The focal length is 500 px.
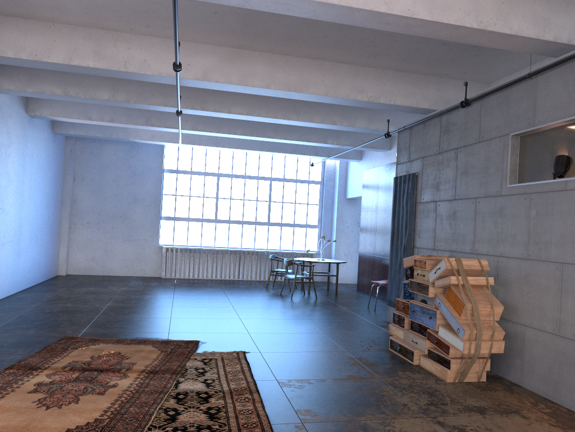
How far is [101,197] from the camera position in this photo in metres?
13.4

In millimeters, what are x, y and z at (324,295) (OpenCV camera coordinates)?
(371, 1611, 11776)

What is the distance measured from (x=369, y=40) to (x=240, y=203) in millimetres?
8659

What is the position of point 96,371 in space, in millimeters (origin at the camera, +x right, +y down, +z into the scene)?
(-2056, 1403, 4830)

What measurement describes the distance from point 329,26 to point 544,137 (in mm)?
2776

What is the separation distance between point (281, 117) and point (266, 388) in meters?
5.45

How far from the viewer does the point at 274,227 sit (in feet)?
48.0

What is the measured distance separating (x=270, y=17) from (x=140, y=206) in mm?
9041

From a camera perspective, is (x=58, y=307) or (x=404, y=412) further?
(x=58, y=307)

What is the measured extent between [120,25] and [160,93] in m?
2.13

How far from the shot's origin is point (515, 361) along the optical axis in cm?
534

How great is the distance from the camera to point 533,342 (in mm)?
5082

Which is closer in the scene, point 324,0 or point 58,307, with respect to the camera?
point 324,0

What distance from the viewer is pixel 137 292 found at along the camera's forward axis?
10.5m

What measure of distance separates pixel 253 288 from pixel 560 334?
8498 mm

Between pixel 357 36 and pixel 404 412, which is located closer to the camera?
pixel 404 412

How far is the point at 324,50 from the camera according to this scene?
6775 mm

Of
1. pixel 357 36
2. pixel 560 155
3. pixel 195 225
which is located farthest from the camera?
pixel 195 225

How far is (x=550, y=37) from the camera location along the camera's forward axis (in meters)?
4.81

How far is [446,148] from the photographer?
702cm

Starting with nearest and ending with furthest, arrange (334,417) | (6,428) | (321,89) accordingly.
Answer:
(6,428) < (334,417) < (321,89)

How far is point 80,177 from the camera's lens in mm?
13226

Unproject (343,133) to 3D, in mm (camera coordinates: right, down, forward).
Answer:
(785, -2125, 11275)
